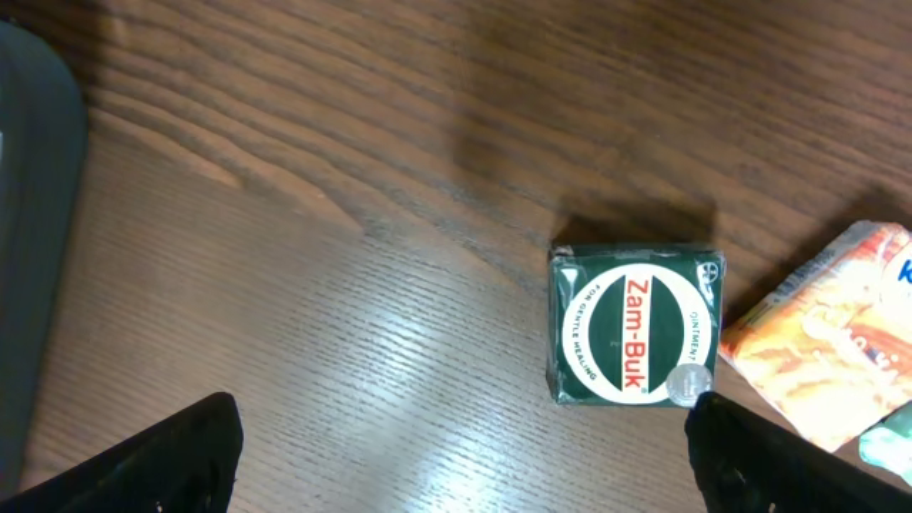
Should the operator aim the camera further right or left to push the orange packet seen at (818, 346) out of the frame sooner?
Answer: left
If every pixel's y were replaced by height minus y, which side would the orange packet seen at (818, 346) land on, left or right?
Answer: right
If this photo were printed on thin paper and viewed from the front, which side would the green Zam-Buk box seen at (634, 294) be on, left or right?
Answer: right
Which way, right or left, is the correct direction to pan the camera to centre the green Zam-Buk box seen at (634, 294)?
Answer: right
